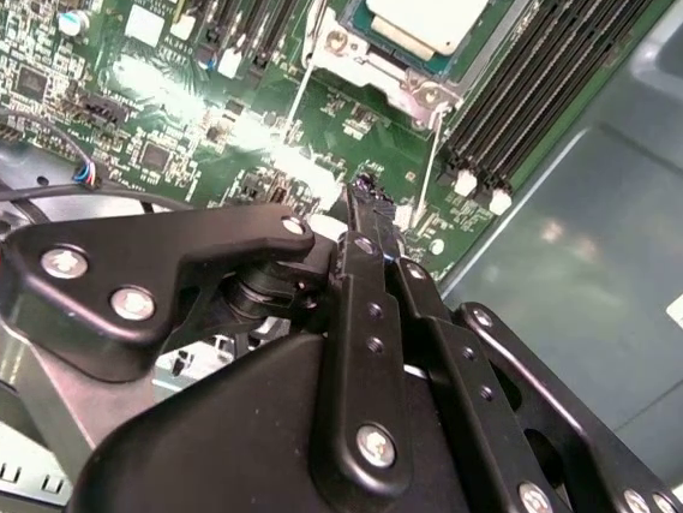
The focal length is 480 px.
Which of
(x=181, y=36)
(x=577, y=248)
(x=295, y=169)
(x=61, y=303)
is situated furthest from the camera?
(x=295, y=169)

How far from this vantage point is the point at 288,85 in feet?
0.671

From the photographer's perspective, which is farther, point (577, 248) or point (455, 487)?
point (577, 248)

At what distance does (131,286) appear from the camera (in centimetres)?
7.2

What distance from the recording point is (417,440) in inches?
3.10

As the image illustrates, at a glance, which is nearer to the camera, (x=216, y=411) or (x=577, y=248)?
(x=216, y=411)

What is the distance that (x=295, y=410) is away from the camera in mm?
72

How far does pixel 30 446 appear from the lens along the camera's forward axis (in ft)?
0.665

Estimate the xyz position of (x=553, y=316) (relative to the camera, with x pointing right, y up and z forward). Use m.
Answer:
(0.083, -0.024, 0.189)

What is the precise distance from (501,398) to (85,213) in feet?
0.772

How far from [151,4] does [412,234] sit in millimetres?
159

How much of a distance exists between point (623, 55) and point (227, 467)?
0.750 ft

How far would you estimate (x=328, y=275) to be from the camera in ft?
0.381

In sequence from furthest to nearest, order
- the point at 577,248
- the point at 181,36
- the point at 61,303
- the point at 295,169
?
the point at 295,169, the point at 577,248, the point at 181,36, the point at 61,303

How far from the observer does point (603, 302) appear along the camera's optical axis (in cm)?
17.1

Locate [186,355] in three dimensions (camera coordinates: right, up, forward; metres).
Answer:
(-0.061, -0.038, 0.185)

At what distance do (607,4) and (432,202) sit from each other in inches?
4.29

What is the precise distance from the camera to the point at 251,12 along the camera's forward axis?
0.605ft

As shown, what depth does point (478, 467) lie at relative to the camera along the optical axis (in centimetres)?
7.3

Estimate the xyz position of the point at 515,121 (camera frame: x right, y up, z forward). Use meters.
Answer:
(0.079, 0.061, 0.215)

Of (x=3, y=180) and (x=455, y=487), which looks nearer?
(x=455, y=487)

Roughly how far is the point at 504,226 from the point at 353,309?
0.170m

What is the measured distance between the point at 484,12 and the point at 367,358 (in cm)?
16.9
